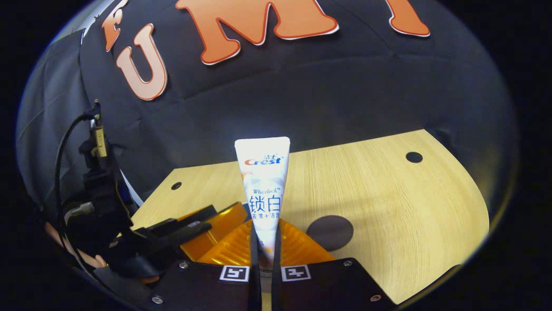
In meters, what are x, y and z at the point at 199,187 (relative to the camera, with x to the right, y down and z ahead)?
(-0.269, 0.130, 0.545)

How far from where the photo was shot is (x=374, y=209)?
0.922 ft

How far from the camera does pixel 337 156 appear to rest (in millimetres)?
482

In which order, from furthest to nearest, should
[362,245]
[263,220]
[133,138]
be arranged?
[133,138], [362,245], [263,220]

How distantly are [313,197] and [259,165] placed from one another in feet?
0.968

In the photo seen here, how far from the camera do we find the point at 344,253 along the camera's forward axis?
22.5cm

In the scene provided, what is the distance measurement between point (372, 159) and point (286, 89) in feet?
1.037

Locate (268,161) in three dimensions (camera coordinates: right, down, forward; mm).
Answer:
(-5, 5, 115)

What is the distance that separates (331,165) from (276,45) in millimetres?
383

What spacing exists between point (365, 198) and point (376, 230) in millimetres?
91

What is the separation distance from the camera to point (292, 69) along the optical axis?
0.368 metres

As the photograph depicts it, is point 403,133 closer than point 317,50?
No

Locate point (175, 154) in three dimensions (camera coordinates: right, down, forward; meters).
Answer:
(-0.442, -0.001, 0.655)

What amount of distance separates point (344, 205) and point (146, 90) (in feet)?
2.415

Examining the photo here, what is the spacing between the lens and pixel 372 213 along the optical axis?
0.905 ft

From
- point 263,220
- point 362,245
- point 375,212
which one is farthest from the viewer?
point 375,212

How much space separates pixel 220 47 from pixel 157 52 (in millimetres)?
232

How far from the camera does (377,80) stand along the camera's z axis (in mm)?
339

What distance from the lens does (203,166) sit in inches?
26.99

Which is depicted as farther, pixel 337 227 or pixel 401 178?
pixel 401 178

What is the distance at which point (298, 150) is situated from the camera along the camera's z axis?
22.09 inches

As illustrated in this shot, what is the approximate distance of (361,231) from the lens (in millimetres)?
251
